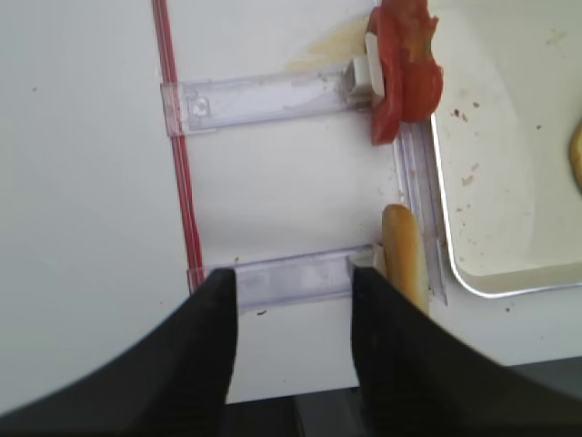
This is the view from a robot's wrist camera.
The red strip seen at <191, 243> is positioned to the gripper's left.
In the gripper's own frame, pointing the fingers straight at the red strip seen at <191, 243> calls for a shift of 74 millimetres left and 84 millimetres down.
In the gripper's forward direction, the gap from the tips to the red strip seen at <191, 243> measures 198 millimetres.
